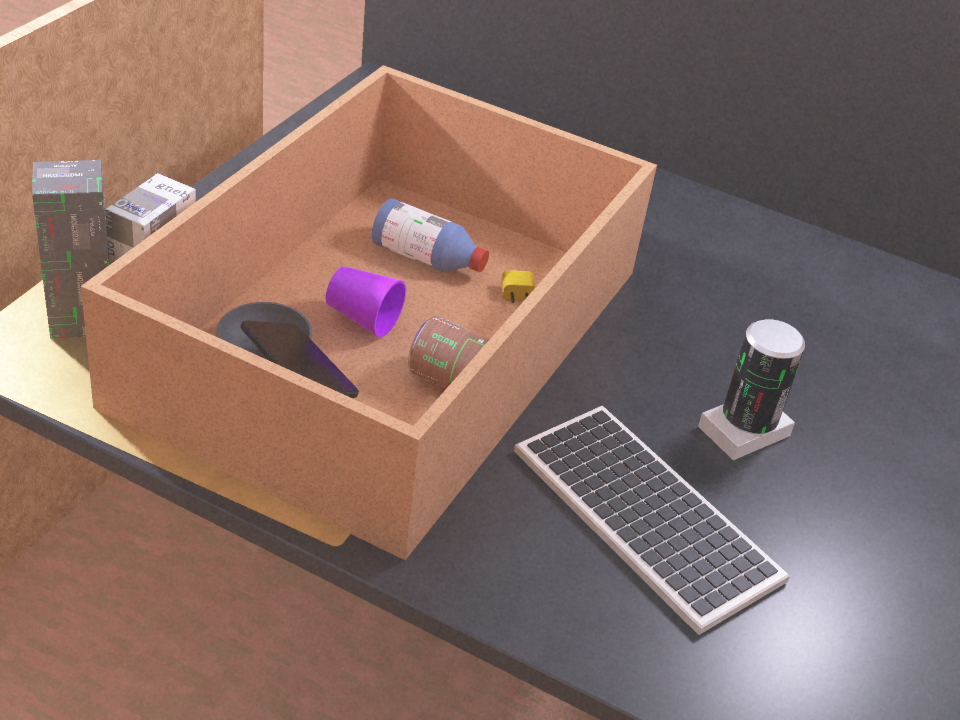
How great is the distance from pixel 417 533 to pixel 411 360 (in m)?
0.245

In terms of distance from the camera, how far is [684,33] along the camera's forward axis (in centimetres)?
186.8

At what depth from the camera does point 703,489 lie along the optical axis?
1.495 m

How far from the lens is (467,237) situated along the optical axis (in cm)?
171.7

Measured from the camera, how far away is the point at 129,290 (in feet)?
4.707

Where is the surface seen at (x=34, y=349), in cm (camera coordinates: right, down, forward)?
(-51.3, -1.2, 154.8)

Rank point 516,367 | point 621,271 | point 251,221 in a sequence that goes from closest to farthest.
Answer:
point 516,367 → point 251,221 → point 621,271

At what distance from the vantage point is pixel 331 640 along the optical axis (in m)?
2.153

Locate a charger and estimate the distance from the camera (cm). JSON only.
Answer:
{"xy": [517, 285], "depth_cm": 169.6}

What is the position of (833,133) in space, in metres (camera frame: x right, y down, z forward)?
(0.485, -0.311, 1.843)

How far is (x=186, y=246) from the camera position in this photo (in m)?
1.504

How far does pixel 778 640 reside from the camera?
4.406ft

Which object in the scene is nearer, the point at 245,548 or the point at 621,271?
the point at 621,271

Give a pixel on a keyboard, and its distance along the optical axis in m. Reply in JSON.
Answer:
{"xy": [652, 518], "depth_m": 1.429}

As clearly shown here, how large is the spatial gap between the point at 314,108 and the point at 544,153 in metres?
0.456

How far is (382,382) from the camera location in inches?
61.67

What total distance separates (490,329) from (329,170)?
0.307 m

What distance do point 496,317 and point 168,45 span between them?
0.736 meters

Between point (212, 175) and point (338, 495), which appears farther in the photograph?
point (212, 175)
